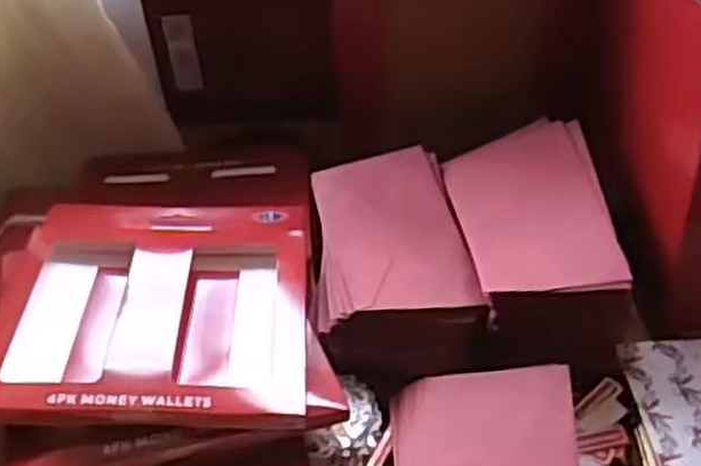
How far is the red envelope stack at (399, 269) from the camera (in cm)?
65.9
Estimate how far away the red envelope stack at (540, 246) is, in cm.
63.8
